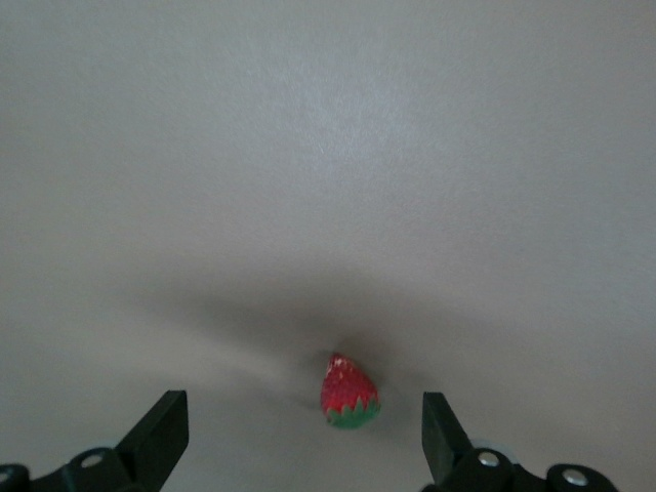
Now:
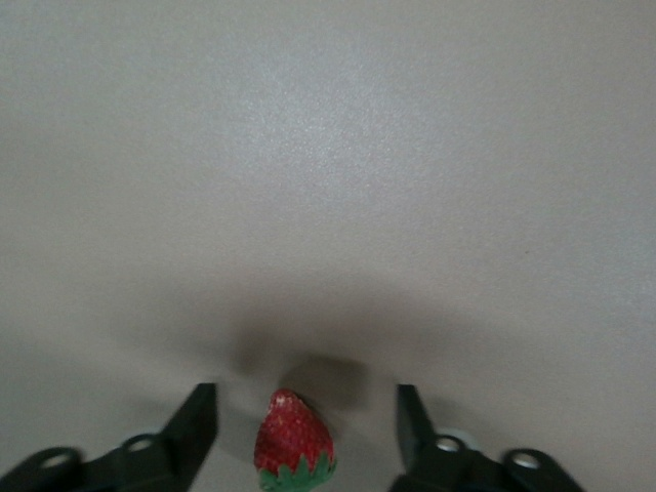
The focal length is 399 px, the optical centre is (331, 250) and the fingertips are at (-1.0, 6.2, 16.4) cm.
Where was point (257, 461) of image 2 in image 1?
[323, 402]
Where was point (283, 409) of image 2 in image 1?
[340, 368]
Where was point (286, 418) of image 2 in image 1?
[344, 374]
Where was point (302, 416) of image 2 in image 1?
[355, 372]
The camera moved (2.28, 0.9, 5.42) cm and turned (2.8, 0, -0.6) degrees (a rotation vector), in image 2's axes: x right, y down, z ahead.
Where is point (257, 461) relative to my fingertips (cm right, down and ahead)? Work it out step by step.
Same point in image 1: (323, 402)
Lens distortion: small
Without the rotation = (323, 402) rotated by (-2.8, 0, 0.6) degrees = (321, 425)
Parallax in x = 321 − 257 = 64 px
Pixels from centre = 321 − 331 = -10 px
Depth = (focal length × move right − pixels from centre × move ahead) / parallax = (399 × 2.28 − (-10) × 5.42) / 64 = (909.72 − (-54.2)) / 64 = 963.92 / 64 = 15.1 cm
Right of the camera = (x − centre x) × depth / focal length = (257 − 331) × 15.1 / 399 = -2.8 cm
Down from the camera = (y − centre y) × depth / focal length = (461 − 250) × 15.1 / 399 = 8.0 cm
Offset = (right, down, depth) − fingertips = (-2.8, 8.0, 15.1) − (-1.0, 6.2, 16.4) = (-1.8, 1.8, -1.3) cm
Between the fingers? maybe
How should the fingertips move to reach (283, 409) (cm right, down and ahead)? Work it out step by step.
Same point in image 1: (340, 368)
Lens distortion: small
Without the rotation = (340, 368) rotated by (-2.8, 0, 0.6) degrees = (339, 390)
Parallax in x = 339 − 283 = 56 px
Pixels from centre = 339 − 331 = 8 px
Depth = (focal length × move right − pixels from centre × move ahead) / parallax = (399 × 2.28 − 8 × 5.42) / 56 = (909.72 − 43.36) / 56 = 866.36 / 56 = 15.5 cm
Right of the camera = (x − centre x) × depth / focal length = (283 − 331) × 15.5 / 399 = -1.9 cm
Down from the camera = (y − centre y) × depth / focal length = (409 − 250) × 15.5 / 399 = 6.2 cm
Offset = (right, down, depth) − fingertips = (-1.9, 6.2, 15.5) − (-1.0, 6.2, 16.4) = (-0.9, 0.0, -0.9) cm
Between the fingers? yes
